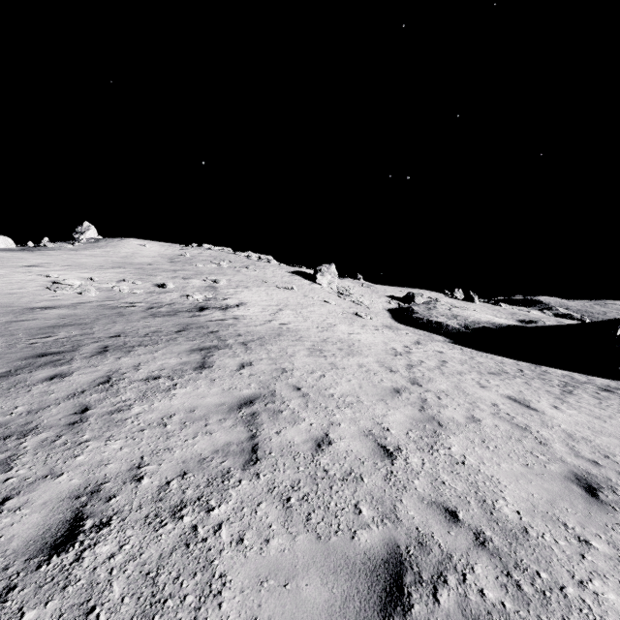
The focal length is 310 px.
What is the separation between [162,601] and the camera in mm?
2504

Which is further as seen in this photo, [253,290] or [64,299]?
[253,290]

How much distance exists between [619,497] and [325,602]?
16.3 feet

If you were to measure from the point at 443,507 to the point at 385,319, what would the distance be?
28.3 m

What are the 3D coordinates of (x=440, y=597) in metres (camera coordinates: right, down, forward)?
(1.14, 2.52, 2.72)

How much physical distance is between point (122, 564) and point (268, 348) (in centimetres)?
819

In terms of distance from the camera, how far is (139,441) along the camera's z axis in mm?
4617

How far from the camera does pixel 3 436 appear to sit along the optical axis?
4.48 metres

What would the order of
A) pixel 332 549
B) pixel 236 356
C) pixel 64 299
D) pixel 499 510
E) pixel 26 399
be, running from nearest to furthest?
1. pixel 332 549
2. pixel 499 510
3. pixel 26 399
4. pixel 236 356
5. pixel 64 299

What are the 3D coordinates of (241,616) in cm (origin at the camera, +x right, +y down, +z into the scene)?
(-54, 241, 243)

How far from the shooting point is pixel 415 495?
13.3 feet

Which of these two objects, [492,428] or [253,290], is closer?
[492,428]

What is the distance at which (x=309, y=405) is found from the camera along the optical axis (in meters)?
6.48

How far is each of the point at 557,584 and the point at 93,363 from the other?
8969 mm

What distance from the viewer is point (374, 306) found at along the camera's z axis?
37375 mm

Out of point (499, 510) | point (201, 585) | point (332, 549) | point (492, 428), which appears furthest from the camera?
point (492, 428)

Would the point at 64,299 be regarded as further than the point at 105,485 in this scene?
Yes

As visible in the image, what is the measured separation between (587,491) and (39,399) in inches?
363

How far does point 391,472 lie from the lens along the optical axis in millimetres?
4500

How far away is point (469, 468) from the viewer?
492cm

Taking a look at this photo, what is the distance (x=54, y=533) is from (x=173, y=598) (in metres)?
1.45

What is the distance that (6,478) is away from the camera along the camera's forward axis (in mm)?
3684

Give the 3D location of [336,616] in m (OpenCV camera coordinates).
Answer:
(0.21, 2.46, 2.49)
